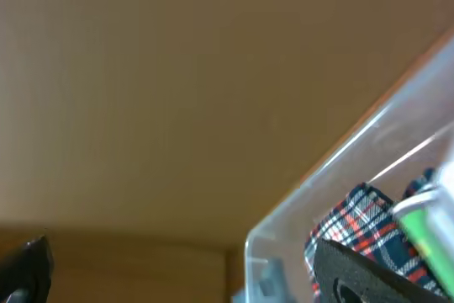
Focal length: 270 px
Seen from the camera, the container near (397, 146) lies at a depth of 7.4 inches.
For alignment with the container near (397, 146), the direction of travel is right.
